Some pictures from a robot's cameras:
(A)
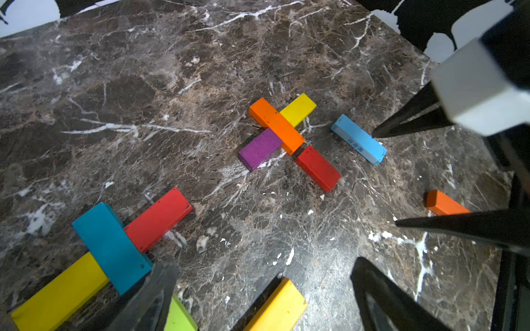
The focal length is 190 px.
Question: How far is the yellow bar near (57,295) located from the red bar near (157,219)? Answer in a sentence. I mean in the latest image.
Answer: The 3D distance between the yellow bar near (57,295) and the red bar near (157,219) comes to 3.5 inches.

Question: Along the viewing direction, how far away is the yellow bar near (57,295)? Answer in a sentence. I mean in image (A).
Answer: The camera is separated from the yellow bar near (57,295) by 6.2 inches.

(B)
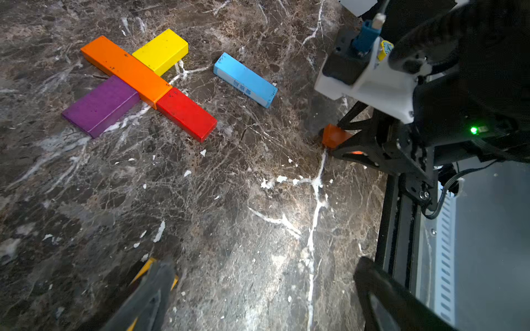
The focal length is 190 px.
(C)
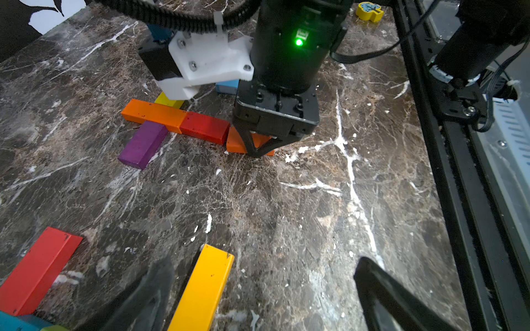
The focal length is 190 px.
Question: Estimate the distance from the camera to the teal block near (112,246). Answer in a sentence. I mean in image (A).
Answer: In camera coordinates, the teal block near (112,246) has a depth of 6.9 inches.

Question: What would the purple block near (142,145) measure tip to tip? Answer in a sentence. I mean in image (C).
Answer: Along its longest axis, the purple block near (142,145) measures 2.4 inches.

